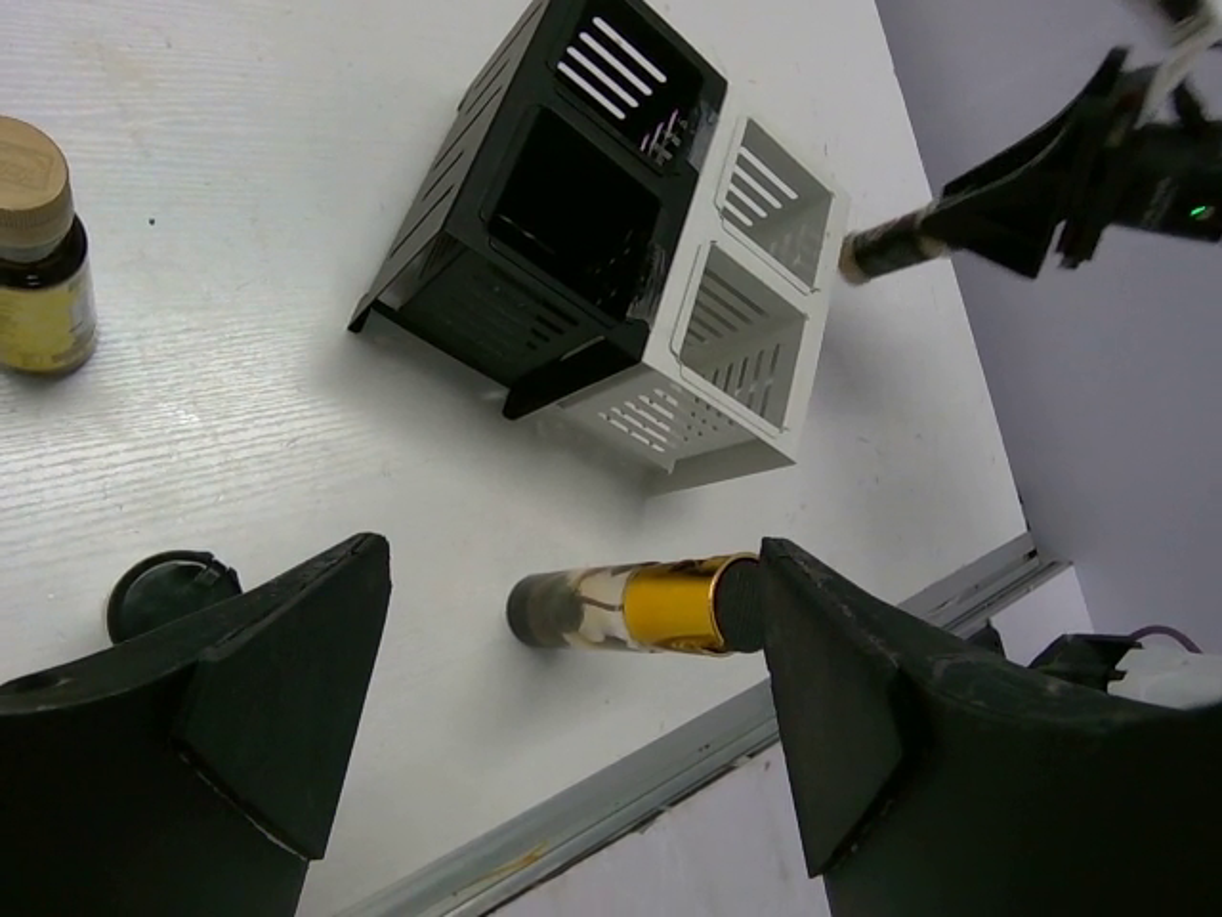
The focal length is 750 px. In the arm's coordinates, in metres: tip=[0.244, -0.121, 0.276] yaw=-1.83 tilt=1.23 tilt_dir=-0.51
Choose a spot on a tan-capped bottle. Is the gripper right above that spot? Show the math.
Tan-capped bottle: pixel (39, 249)
Spot straight below the gripper: (271, 615)
Offset right in the picture ≈ -0.106 m
Offset up in the picture ≈ 0.098 m
Picture right, in the arm's axes = (cos(yaw), sin(yaw)) = (cos(-1.83), sin(-1.83)) = (-0.256, -0.967)
Picture up, in the arm's axes = (-sin(yaw), cos(yaw)) = (0.967, -0.256)
Move = offset right × picture right + offset up × picture up = -0.106 × (-0.256, -0.967) + 0.098 × (0.967, -0.256) = (0.122, 0.077) m
Target = tip + move = (0.244, -0.121) + (0.122, 0.077) = (0.366, -0.044) m
Length of the move = √(0.122² + 0.077²) = 0.144 m
Lined up (within 0.02 m)? 0.144 ≥ 0.02, so no
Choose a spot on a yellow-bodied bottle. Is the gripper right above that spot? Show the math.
Yellow-bodied bottle: pixel (642, 604)
Spot straight below the gripper: (271, 615)
Offset right in the picture ≈ 0.127 m
Offset up in the picture ≈ 0.004 m
Picture right, in the arm's axes = (cos(yaw), sin(yaw)) = (cos(-1.83), sin(-1.83)) = (-0.256, -0.967)
Picture up, in the arm's axes = (-sin(yaw), cos(yaw)) = (0.967, -0.256)
Move = offset right × picture right + offset up × picture up = 0.127 × (-0.256, -0.967) + 0.004 × (0.967, -0.256) = (-0.029, -0.124) m
Target = tip + move = (0.244, -0.121) + (-0.029, -0.124) = (0.215, -0.245) m
Length of the move = √((-0.029)² + (-0.124)²) = 0.127 m
Lined up (within 0.02 m)? 0.127 ≥ 0.02, so no
